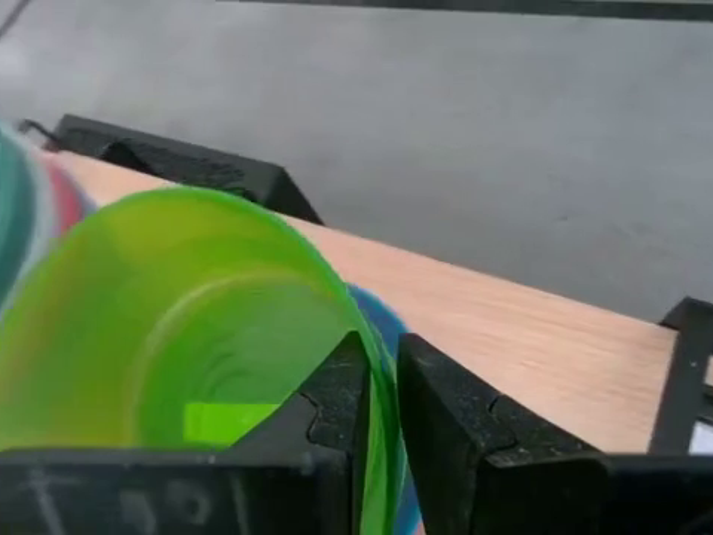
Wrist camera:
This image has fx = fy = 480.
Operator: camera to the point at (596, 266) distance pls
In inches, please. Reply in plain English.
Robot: The point at (596, 266) appears at a camera distance of 45.2 in.
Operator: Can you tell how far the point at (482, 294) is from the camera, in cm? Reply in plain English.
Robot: The camera sees the point at (482, 294) at a depth of 22.3 cm.
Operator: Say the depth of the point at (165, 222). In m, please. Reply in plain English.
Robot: The distance between the lens and the point at (165, 222) is 0.141 m.
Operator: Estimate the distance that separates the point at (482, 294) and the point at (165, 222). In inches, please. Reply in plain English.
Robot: distance from the point at (482, 294) to the point at (165, 222) is roughly 5.6 in
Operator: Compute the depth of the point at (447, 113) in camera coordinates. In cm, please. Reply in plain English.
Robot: The distance between the lens and the point at (447, 113) is 145.6 cm.
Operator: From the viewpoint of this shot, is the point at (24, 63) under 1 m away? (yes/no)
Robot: No
